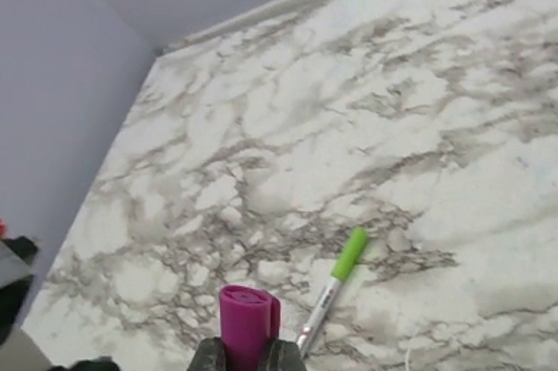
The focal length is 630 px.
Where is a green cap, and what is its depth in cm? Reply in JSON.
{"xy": [358, 239], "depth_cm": 46.6}
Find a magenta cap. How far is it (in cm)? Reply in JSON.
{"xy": [248, 304], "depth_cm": 13.6}
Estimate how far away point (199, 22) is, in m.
0.860
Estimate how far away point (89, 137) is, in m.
0.865
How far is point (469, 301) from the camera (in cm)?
39.6
